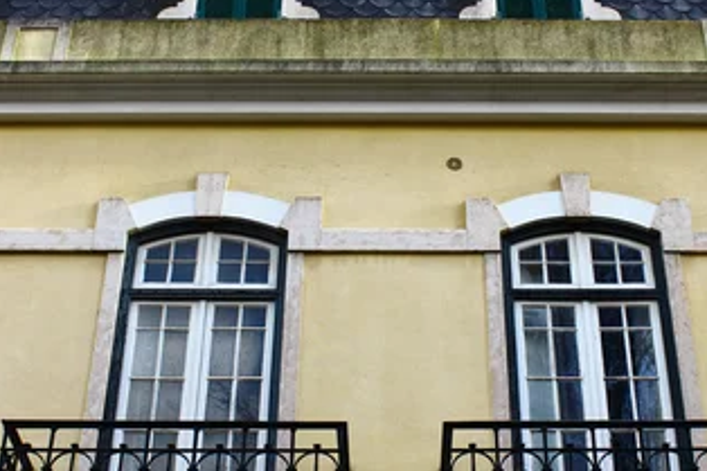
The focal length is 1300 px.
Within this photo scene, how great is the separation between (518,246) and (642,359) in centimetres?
130

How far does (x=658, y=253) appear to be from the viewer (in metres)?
9.83

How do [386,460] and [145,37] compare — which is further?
[145,37]

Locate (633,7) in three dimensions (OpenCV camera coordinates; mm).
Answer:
(2598, -2108, 11920)

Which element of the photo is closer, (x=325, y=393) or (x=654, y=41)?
(x=325, y=393)

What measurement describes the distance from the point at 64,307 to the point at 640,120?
15.8ft

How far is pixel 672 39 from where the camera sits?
10988 mm

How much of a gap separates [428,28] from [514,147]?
1.41 metres

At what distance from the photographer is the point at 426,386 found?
920cm

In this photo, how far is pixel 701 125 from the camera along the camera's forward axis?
415 inches

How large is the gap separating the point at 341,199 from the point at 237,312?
1235 millimetres

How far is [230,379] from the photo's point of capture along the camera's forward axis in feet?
30.9

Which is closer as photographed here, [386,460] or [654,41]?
[386,460]

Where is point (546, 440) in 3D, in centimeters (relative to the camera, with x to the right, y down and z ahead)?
(126, 134, 846)

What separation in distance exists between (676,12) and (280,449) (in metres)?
5.96

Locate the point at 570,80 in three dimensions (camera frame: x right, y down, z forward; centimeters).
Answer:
(178, -127, 1053)

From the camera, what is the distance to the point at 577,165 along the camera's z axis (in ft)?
33.9

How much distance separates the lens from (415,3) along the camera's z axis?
12.0m

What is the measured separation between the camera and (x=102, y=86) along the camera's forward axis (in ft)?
35.0

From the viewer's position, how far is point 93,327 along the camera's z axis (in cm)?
955

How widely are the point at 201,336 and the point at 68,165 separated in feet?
6.45
